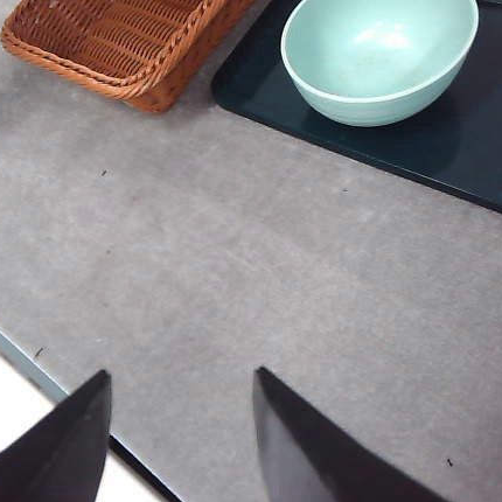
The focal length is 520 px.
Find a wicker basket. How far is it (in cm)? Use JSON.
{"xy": [112, 34], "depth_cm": 51.0}
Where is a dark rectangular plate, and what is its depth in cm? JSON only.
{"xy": [486, 145], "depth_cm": 34.1}
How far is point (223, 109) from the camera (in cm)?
43.4
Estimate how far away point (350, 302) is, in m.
0.331
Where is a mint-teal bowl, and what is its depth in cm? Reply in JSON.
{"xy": [378, 46], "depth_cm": 39.3}
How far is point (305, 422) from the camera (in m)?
0.094
